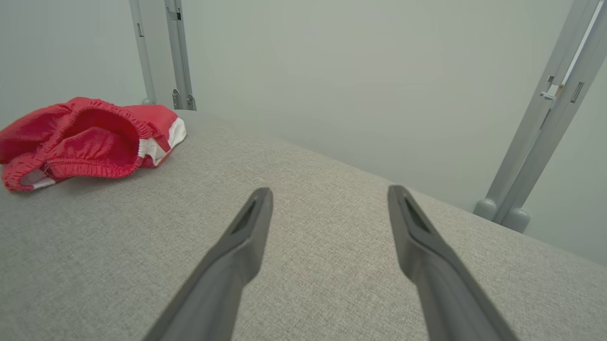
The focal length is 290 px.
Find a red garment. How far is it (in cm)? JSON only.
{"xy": [86, 137], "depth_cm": 29.9}
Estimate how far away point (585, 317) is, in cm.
22.1
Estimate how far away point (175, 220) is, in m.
0.271
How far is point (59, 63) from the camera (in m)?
0.674
